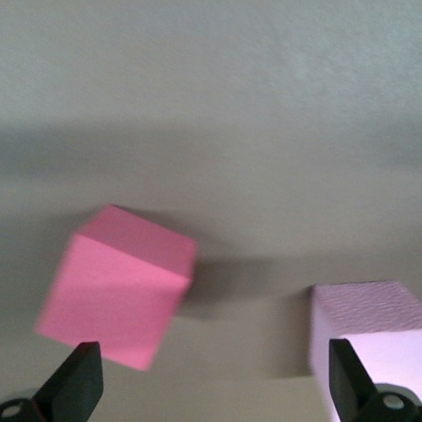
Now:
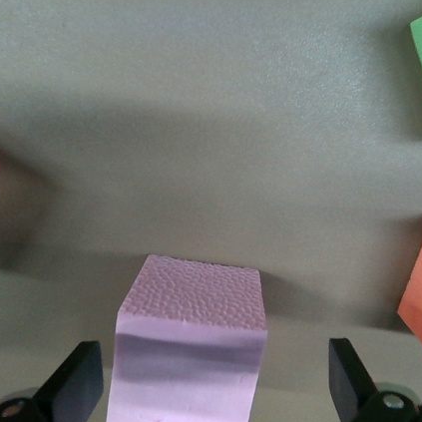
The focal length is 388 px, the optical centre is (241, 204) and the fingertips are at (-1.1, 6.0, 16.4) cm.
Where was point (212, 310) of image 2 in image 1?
[393, 319]
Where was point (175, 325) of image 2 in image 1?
[378, 336]
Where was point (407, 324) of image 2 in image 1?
out of view
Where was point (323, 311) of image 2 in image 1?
out of view
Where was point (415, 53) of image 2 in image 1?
out of view
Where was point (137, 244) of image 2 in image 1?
[299, 281]
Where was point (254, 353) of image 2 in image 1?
out of view
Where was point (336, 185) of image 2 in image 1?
out of view
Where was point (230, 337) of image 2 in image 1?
[417, 337]
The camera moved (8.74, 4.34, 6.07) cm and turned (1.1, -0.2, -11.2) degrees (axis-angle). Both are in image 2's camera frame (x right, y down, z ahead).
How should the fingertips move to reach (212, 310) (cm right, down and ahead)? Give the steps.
Match in image 1: (393, 319)
Lens distortion: small
Corrected for the turn = (393, 319) rotated by (-1.1, 0.2, 11.2) degrees = (369, 355)
Shift in x = 369 − 212 = 157 px
Pixels from centre = 369 − 241 = 128 px
Depth = (focal length × move right − pixels from centre × move ahead) ÷ shift = (388 × 8.74 − 128 × 6.07) ÷ 157 = (3391.12 − 776.96) ÷ 157 = 2614.16 ÷ 157 = 16.7 cm
Right of the camera = (x − centre x) × depth ÷ focal length = (212 − 241) × 16.7 ÷ 388 = -1.2 cm
Down from the camera = (y − centre y) × depth ÷ focal length = (310 − 204) × 16.7 ÷ 388 = 4.6 cm
Offset = (right, down, depth) − fingertips = (-1.2, 4.6, 16.7) − (-1.1, 6.0, 16.4) = (-0.1, -1.4, 0.3) cm
Between the fingers? maybe
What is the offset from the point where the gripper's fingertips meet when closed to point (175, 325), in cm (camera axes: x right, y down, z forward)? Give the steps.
Match in image 1: (378, 336)
Lens distortion: small
Corrected for the turn = (378, 336) rotated by (-1.1, 0.2, 11.2) degrees = (351, 369)
Shift in x = 351 − 175 = 176 px
Pixels from centre = 351 − 241 = 110 px
Depth = (focal length × move right − pixels from centre × move ahead) ÷ shift = (388 × 8.74 − 110 × 6.07) ÷ 176 = (3391.12 − 667.7) ÷ 176 = 2723.42 ÷ 176 = 15.5 cm
Right of the camera = (x − centre x) × depth ÷ focal length = (175 − 241) × 15.5 ÷ 388 = -2.6 cm
Down from the camera = (y − centre y) × depth ÷ focal length = (325 − 204) × 15.5 ÷ 388 = 4.8 cm
Offset = (right, down, depth) − fingertips = (-2.6, 4.8, 15.5) − (-1.1, 6.0, 16.4) = (-1.5, -1.2, -0.9) cm
Between the fingers? maybe
